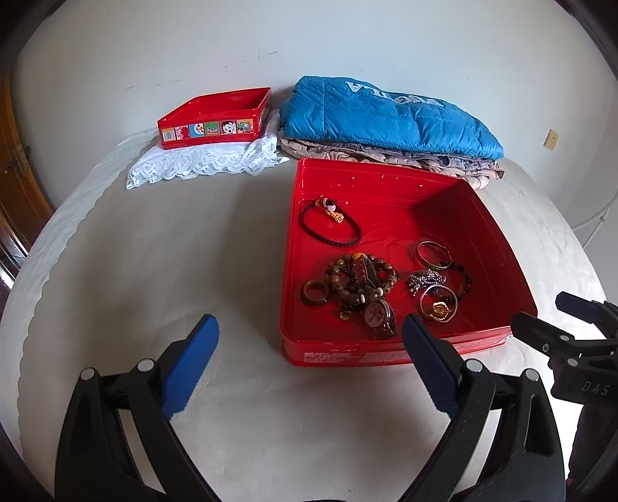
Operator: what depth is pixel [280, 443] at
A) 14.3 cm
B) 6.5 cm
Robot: A
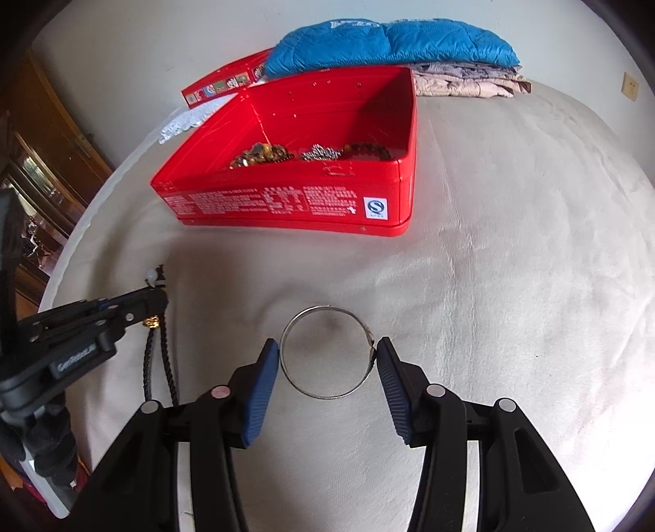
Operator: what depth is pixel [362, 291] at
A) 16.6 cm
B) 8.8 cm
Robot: A
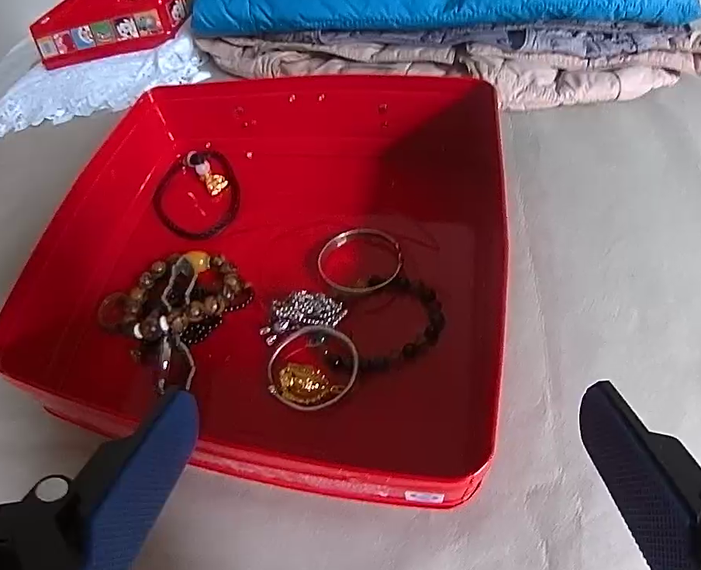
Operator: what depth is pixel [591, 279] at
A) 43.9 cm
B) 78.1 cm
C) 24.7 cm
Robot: C
